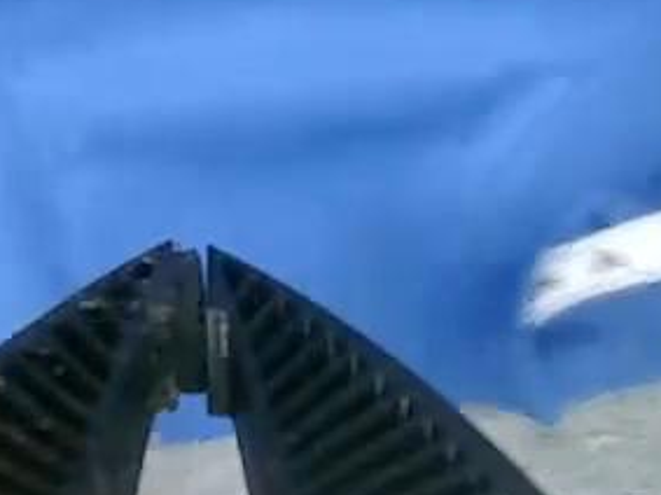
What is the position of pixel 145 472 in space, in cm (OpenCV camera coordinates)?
(-3.6, 4.4, 21.3)

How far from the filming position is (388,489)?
3.78 inches

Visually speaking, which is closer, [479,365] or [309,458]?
[309,458]

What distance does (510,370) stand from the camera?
221 millimetres

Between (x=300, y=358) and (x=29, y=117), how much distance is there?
8.6 cm

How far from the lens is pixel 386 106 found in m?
0.189

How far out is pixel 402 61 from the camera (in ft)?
0.609

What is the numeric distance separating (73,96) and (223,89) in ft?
0.084

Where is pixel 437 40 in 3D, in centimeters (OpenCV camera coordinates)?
(1.9, -3.6, 18.6)

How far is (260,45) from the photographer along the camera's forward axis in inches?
7.08

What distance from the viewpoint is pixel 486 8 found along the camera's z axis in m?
0.185

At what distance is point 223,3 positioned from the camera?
0.176m

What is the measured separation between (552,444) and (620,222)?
51 mm

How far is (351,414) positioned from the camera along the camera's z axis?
106 mm

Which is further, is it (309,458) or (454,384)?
(454,384)

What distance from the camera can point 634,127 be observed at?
0.202 meters

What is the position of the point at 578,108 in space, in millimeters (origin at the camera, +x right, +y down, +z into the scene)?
(46, -26, 198)

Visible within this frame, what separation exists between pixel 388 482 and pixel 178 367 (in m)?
0.038

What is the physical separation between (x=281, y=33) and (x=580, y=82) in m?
0.057

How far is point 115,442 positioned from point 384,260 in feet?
0.342

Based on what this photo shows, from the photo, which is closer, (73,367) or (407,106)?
(73,367)
